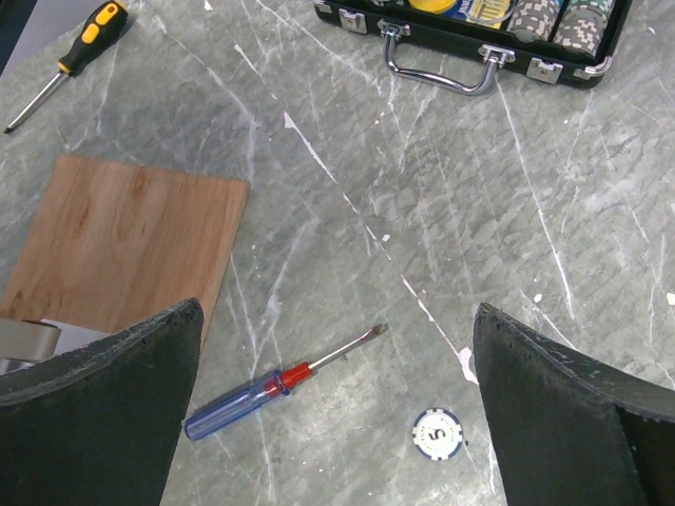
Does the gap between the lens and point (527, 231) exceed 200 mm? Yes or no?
yes
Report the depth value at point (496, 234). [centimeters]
Around 40.4 cm.
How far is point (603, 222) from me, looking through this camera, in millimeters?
The camera is 388 mm from point (603, 222).
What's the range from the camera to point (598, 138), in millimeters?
Roughly 409 mm from the viewpoint.
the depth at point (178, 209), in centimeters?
That's 45.7 cm.
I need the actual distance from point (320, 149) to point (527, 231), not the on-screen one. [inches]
Best guess: 8.4 in.
